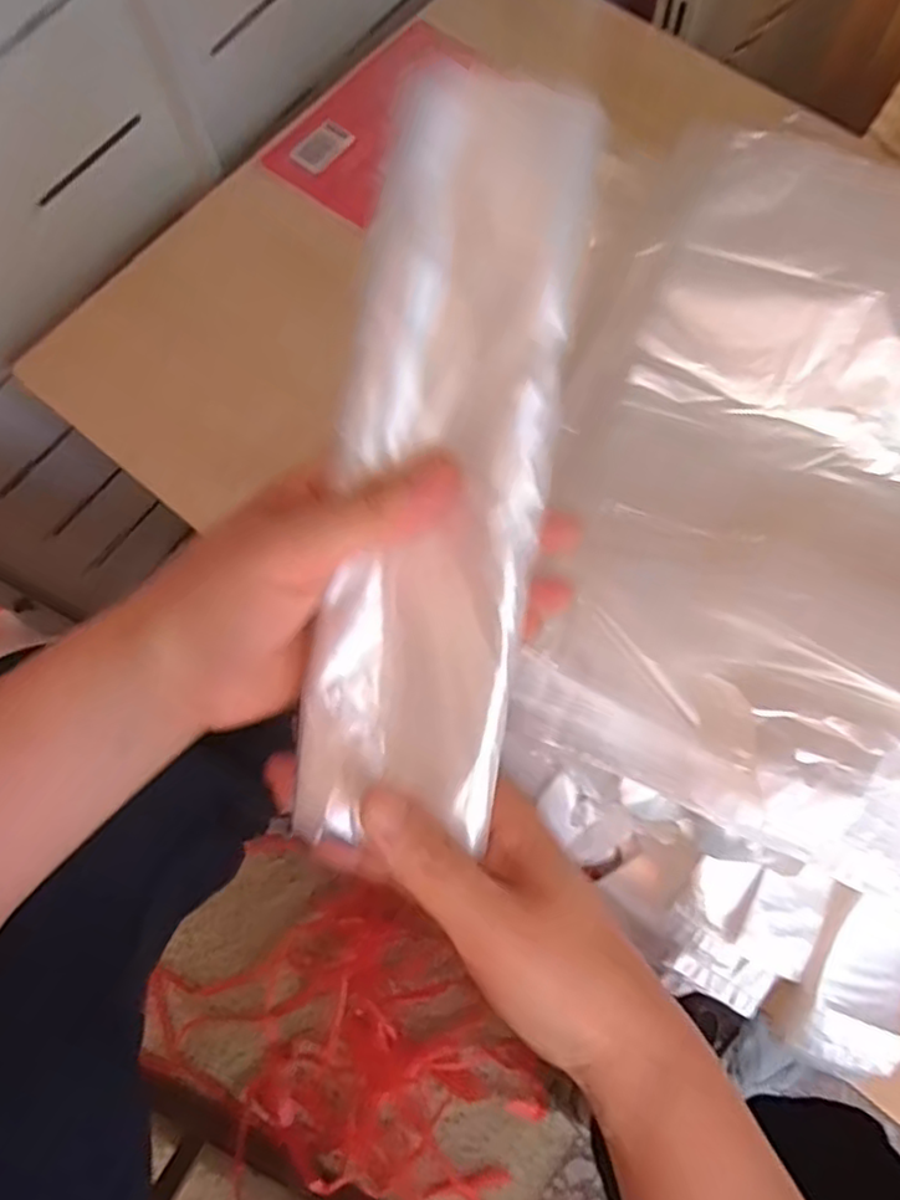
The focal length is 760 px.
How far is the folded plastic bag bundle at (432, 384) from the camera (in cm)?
23.6
